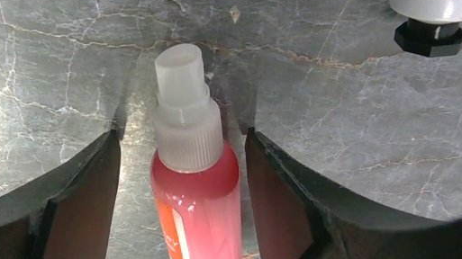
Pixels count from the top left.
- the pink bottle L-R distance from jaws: 0.4 cm right
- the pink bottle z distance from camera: 13.0 cm
